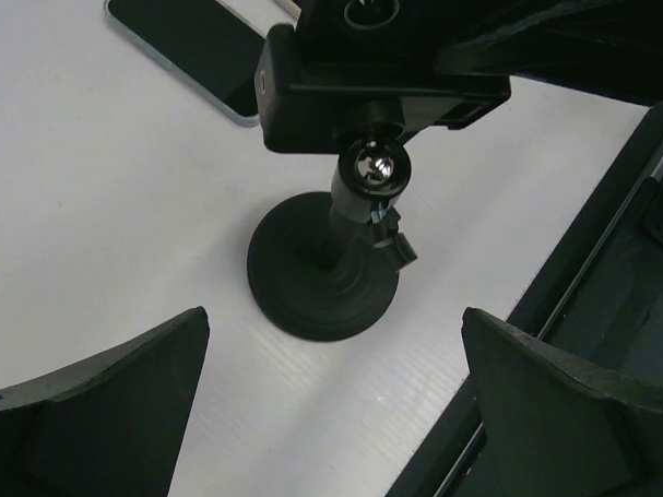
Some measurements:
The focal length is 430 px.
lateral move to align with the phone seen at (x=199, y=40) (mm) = left by 110
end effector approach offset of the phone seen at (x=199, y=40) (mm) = 273
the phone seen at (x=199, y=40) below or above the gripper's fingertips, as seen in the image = above
